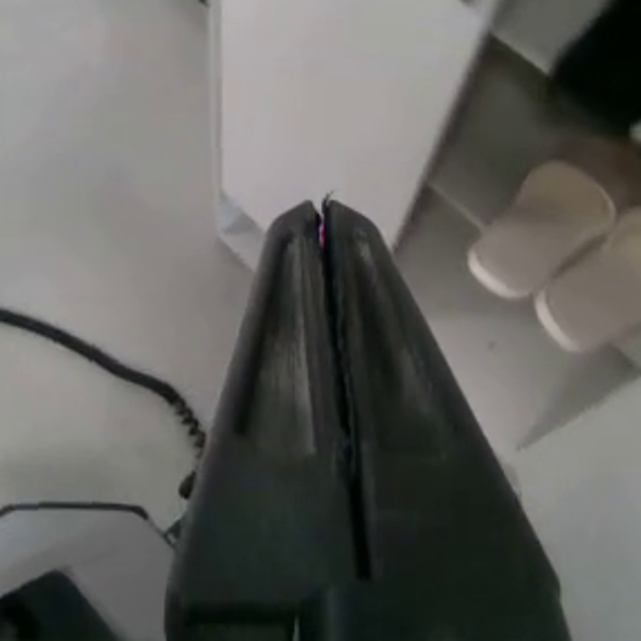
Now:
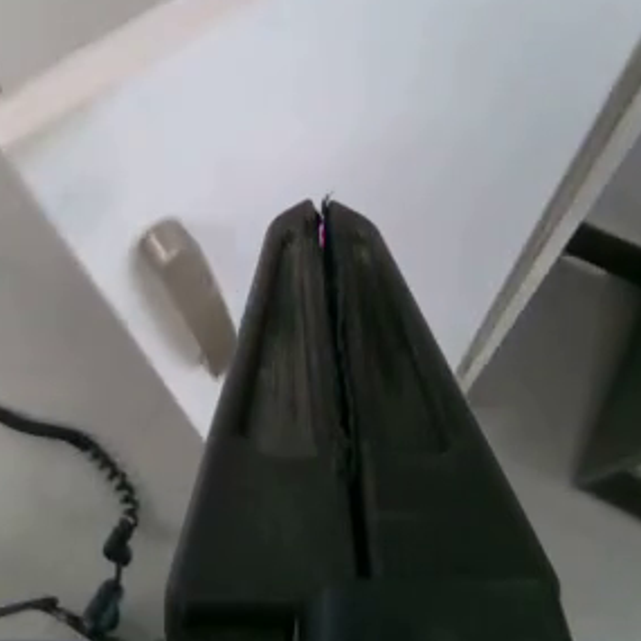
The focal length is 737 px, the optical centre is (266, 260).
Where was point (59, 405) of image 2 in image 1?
[150, 366]
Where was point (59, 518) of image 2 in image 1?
[123, 465]
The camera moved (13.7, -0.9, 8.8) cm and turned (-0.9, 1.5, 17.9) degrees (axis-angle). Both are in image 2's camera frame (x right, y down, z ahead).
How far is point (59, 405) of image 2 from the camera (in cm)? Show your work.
Same point in image 1: (150, 366)
Lens distortion: small
Corrected for the turn = (150, 366) rotated by (0.9, -1.5, -17.9) degrees = (167, 388)
Shift in x = 167 − 59 = 108 px
Pixels from centre = 167 − 266 = -99 px
Depth = (focal length × move right − pixels from centre × move ahead) / shift = (737 × 13.7 − (-99) × 8.8) / 108 = (10096.9 − (-871.2)) / 108 = 10968.1 / 108 = 101.6 cm
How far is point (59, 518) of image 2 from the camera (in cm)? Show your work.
Same point in image 1: (123, 465)
Lens distortion: small
Corrected for the turn = (123, 465) rotated by (0.9, -1.5, -17.9) degrees = (172, 491)
Shift in x = 172 − 59 = 113 px
Pixels from centre = 172 − 266 = -94 px
Depth = (focal length × move right − pixels from centre × move ahead) / shift = (737 × 13.7 − (-94) × 8.8) / 113 = (10096.9 − (-827.2)) / 113 = 10924.1 / 113 = 96.7 cm
